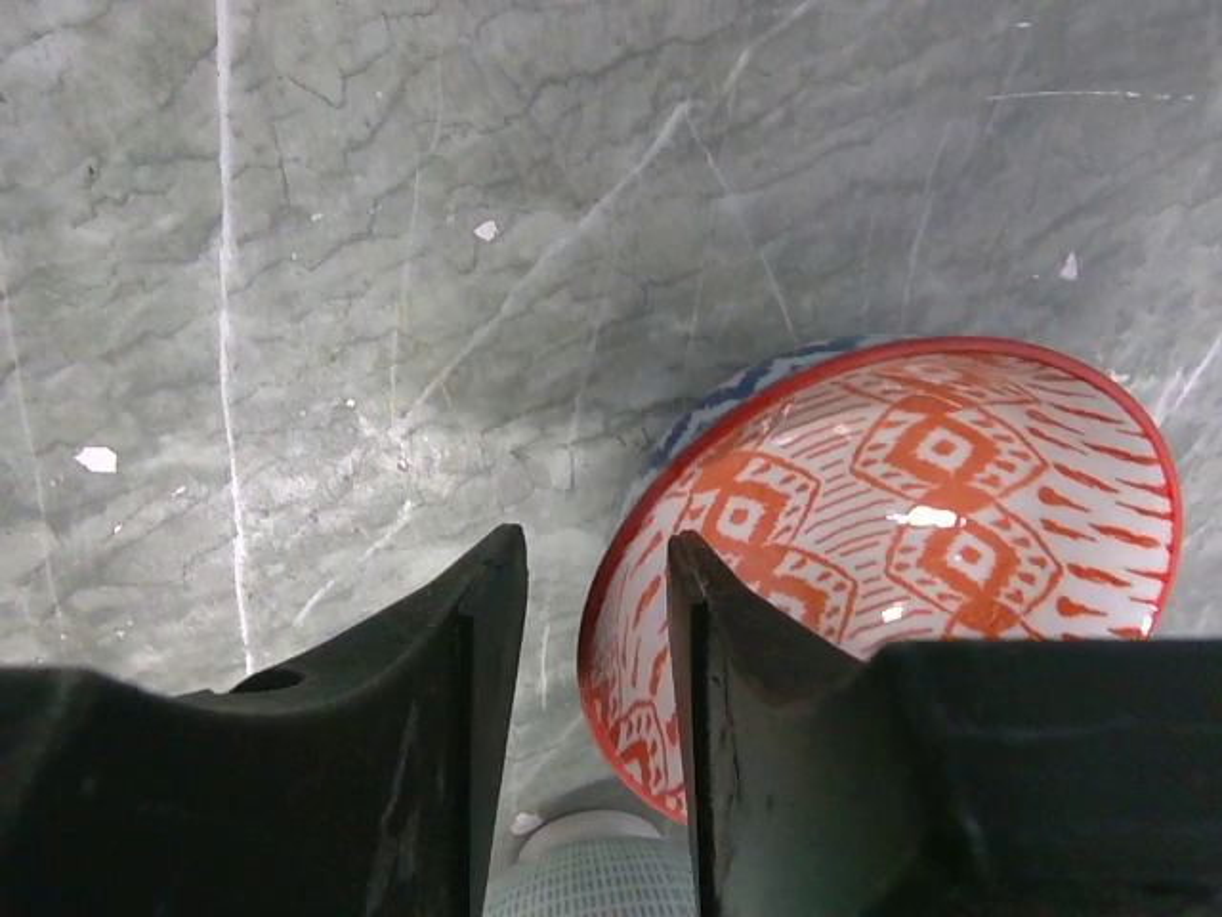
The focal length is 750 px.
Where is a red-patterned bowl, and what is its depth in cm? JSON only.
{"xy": [936, 488], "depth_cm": 17.6}
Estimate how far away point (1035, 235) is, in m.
0.172
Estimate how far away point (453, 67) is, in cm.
13.8
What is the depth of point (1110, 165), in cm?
16.7
